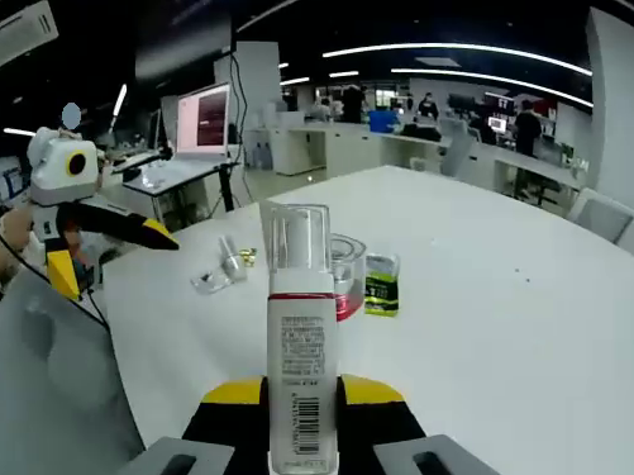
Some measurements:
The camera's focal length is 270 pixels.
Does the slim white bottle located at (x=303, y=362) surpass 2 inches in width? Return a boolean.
false
